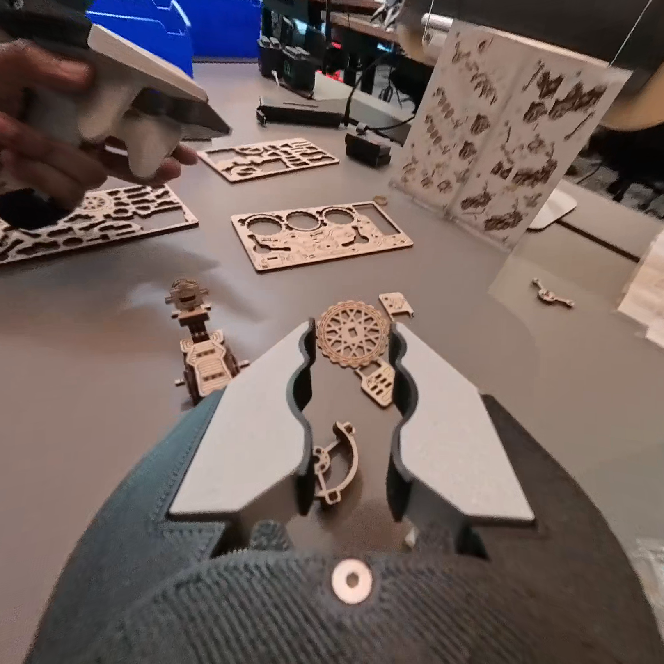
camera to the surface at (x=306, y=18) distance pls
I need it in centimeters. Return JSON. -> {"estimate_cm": 217.6}
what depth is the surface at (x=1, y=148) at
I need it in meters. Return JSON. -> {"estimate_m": 0.242}
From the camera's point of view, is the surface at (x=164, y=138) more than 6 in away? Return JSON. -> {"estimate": true}
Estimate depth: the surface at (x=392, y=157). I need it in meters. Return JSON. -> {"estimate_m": 0.522}
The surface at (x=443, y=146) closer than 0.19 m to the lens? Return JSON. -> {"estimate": false}
